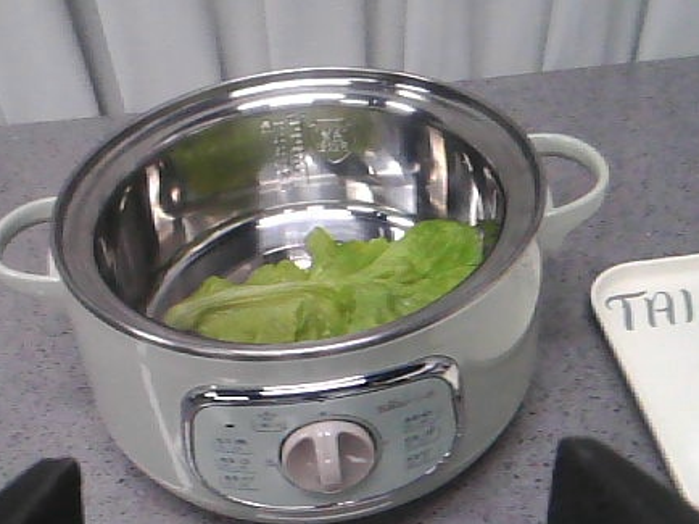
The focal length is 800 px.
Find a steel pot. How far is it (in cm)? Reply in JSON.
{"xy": [136, 382], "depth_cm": 33.9}
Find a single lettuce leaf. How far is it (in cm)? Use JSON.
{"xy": [345, 278], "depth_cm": 42.4}
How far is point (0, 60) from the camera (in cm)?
70.7
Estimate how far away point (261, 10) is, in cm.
69.6
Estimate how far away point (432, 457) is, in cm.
34.7
